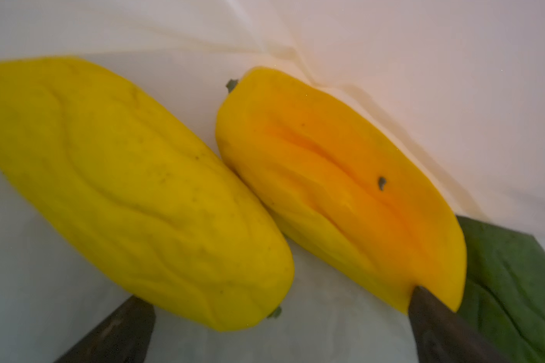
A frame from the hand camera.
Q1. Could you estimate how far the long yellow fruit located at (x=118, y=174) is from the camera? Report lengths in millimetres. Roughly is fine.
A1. 77mm

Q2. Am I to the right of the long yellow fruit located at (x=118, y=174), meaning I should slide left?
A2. Yes

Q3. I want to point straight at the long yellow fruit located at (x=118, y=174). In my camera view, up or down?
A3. Up

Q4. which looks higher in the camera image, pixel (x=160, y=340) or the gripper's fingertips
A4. The gripper's fingertips

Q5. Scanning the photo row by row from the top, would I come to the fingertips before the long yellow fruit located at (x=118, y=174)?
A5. No

